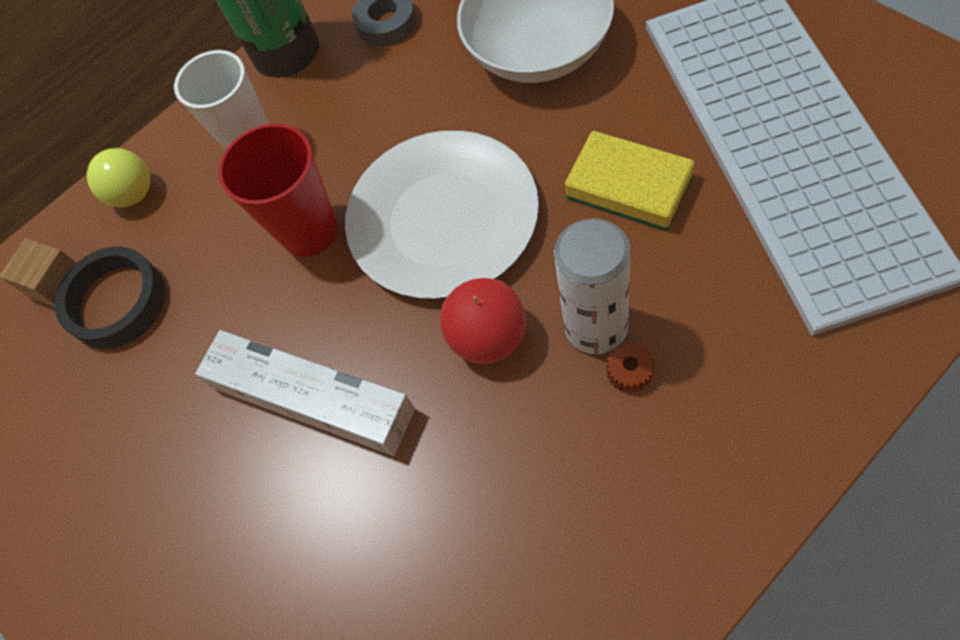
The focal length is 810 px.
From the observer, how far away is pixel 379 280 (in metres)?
0.717

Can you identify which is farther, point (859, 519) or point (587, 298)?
point (859, 519)

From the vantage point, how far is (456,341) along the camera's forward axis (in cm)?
64.7

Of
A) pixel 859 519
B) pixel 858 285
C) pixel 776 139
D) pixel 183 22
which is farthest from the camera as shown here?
pixel 859 519

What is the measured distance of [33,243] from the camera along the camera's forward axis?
0.762 metres

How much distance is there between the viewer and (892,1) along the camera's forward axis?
1802 millimetres

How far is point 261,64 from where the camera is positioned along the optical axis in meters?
0.849

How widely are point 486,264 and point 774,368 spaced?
25.4 cm

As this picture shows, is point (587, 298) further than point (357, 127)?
No

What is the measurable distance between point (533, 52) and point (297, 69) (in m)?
0.250

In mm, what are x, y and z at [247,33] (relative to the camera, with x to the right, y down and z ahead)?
(-231, -285, 808)

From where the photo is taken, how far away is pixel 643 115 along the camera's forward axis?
0.771 m

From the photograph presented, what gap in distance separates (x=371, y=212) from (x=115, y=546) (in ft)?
1.181

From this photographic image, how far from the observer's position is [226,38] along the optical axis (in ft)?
4.181

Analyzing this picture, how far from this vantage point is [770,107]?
2.406 feet

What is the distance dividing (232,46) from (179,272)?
65.5cm

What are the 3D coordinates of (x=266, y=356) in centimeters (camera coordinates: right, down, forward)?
(-17.9, 3.1, 68.2)

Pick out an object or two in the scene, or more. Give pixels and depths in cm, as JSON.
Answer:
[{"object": "cup", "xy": [270, 174], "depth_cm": 73.4}]
